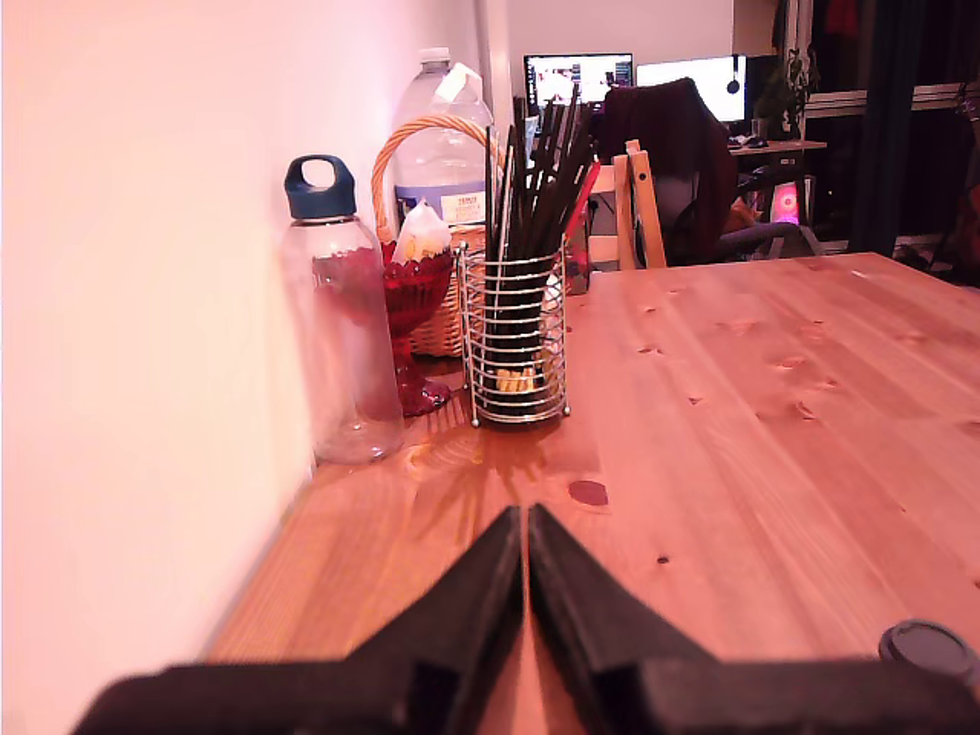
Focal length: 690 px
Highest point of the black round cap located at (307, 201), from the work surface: 0.243 meters
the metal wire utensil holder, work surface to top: 0.150 meters
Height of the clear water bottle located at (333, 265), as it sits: 0.225 meters
